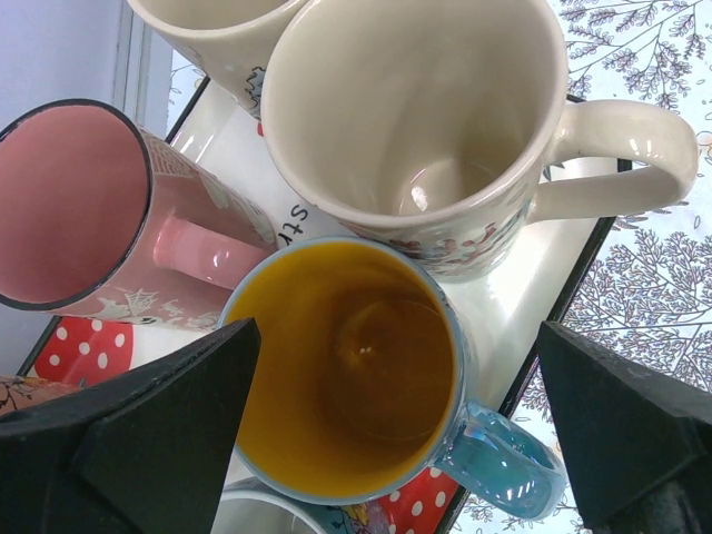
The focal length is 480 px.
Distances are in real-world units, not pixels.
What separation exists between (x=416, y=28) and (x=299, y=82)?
0.160 feet

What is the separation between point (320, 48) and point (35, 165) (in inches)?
5.39

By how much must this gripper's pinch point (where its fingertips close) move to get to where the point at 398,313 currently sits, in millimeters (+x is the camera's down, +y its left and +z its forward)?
(4, -11, 108)

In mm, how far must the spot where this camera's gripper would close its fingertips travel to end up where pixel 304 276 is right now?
54

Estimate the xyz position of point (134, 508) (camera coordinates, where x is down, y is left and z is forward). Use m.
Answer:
(0.041, 0.038, 0.084)

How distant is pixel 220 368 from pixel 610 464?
9.2 cm

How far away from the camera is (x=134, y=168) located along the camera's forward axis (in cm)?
22.6

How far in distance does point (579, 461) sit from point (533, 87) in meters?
0.11

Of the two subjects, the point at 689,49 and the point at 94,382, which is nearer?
the point at 689,49

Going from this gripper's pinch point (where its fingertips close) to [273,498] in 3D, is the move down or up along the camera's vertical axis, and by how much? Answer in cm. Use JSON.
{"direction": "down", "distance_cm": 5.5}

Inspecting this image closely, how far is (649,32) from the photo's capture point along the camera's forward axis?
262 mm

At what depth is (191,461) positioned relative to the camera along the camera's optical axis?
0.11 m

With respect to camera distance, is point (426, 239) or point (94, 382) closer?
point (426, 239)

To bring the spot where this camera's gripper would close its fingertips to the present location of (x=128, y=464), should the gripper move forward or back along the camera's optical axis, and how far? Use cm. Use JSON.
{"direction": "back", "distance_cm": 6.6}

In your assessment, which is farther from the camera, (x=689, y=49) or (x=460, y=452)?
(x=689, y=49)

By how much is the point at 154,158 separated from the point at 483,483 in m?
0.17

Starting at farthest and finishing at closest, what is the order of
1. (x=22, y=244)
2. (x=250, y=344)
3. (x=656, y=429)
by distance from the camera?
(x=22, y=244) → (x=250, y=344) → (x=656, y=429)

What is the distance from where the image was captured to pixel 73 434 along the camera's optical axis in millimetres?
70

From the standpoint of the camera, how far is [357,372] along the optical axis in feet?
0.84

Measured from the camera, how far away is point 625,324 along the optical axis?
233 mm

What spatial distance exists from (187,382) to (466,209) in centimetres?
8.0

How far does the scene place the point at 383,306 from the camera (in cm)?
25.7

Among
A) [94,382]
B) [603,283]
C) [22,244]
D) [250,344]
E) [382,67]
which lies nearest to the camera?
[250,344]

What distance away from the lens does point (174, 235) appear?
0.18 metres

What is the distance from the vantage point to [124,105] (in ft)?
1.28

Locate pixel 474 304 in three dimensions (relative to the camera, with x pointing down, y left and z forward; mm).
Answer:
(20, -64, 254)

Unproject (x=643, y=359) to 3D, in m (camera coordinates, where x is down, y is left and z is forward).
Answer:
(0.047, -0.145, 0.227)
